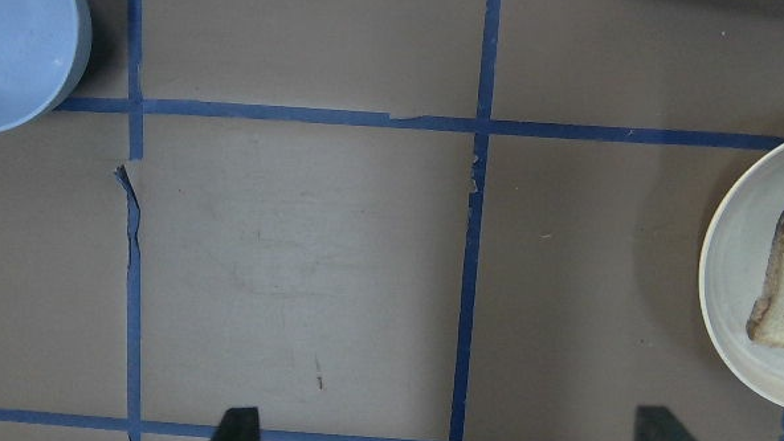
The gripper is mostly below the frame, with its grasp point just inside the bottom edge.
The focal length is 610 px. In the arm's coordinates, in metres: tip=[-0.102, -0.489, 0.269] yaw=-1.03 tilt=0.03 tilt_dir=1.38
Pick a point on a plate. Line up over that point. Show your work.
Plate: pixel (729, 280)
Where the gripper would land: (422, 246)
Error right in the picture ≈ 0.211 m
Error up in the picture ≈ -0.026 m
Picture right, in the arm's axes = (cos(yaw), sin(yaw)) = (cos(-1.03), sin(-1.03)) = (0.515, -0.857)
Picture up, in the arm's axes = (-sin(yaw), cos(yaw)) = (0.857, 0.515)
Move = error right × picture right + error up × picture up = 0.211 × (0.515, -0.857) + (-0.026) × (0.857, 0.515) = (0.086, -0.194) m
Goal = tip + move = (-0.102, -0.489) + (0.086, -0.194) = (-0.016, -0.683) m
Length of the move = √(0.086² + (-0.194)²) = 0.212 m
Lined up to begin with (within 0.02 m)? 0.212 ≥ 0.02, so no
